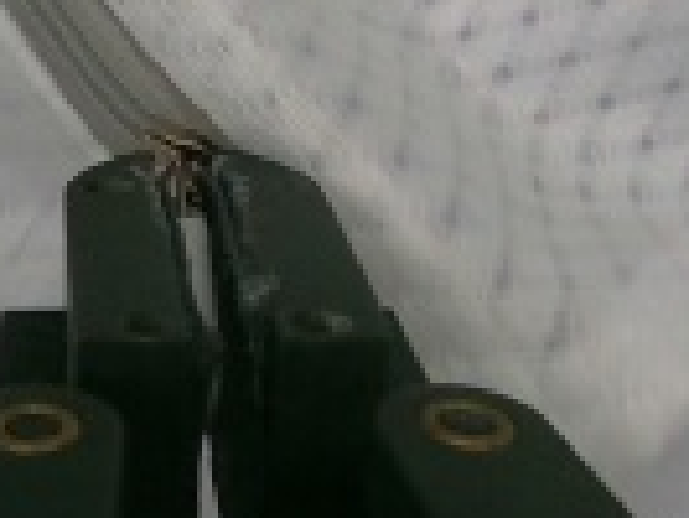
Checking pixel <396, 277> against pixel <593, 2>, the farther from the camera turns out to be pixel <593, 2>.
In this image, the depth of pixel <106, 142> is roughly 12 centimeters.
The camera is separated from pixel <209, 142> by 11 centimeters.
The distance from pixel <235, 111> to pixel <593, 2> is 5 centimeters.
From the lens, pixel <556, 313> is about 11 centimeters away.
The distance of pixel <401, 157> from pixel <209, 142> is about 2 centimeters.
The distance between the lens and pixel <401, 157> is 11 centimeters.
